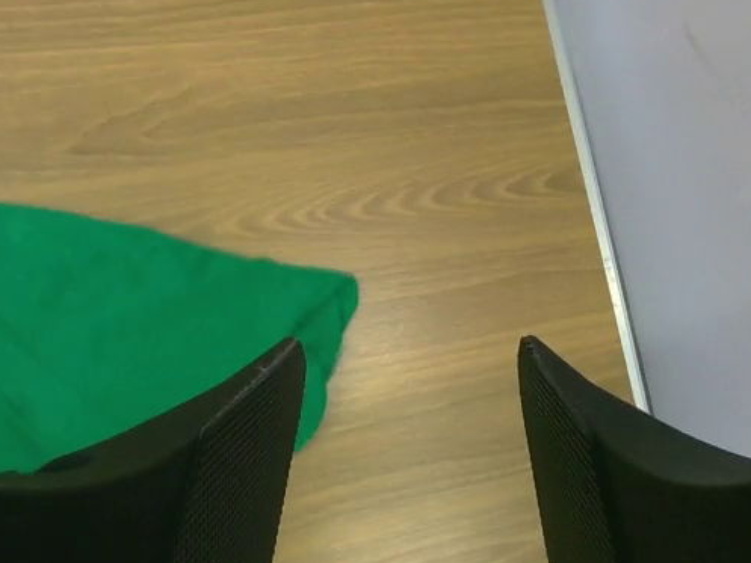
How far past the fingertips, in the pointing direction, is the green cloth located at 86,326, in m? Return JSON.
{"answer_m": 0.097}
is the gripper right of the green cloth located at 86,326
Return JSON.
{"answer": true}
